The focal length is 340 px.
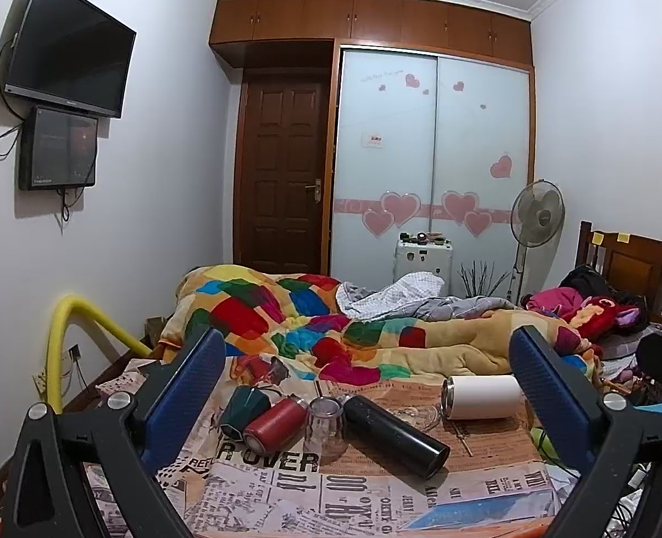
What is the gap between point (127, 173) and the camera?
153.6 centimetres

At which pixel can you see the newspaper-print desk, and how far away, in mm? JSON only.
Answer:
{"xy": [278, 501], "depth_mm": 407}

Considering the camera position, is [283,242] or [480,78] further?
[283,242]

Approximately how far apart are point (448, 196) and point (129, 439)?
8.211ft

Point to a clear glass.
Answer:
(323, 426)

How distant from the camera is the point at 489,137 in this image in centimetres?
219.6

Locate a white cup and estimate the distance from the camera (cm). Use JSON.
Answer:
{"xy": [482, 397], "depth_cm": 53.0}

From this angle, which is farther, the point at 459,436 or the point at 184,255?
the point at 184,255

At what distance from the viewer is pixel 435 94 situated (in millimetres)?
2166

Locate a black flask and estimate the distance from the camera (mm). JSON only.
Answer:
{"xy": [394, 435], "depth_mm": 479}

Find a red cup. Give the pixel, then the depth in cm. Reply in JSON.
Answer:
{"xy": [273, 425], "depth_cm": 51.0}

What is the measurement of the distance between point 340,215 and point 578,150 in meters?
1.706

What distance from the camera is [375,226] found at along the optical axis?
2.436 meters

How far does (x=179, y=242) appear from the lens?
7.400ft

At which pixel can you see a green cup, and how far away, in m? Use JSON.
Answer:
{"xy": [243, 404], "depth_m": 0.540}

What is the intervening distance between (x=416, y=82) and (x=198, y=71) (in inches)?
65.08

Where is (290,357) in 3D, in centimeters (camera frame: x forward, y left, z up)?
(101.2, 12.6, -27.1)

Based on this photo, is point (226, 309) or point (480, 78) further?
point (480, 78)

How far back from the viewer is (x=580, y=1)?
3.889 ft

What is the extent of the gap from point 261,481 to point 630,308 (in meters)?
1.361

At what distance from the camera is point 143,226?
1.772 metres

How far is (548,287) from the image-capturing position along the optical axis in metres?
2.017

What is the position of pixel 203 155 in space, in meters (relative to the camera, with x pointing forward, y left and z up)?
(2.499, 1.051, 0.881)
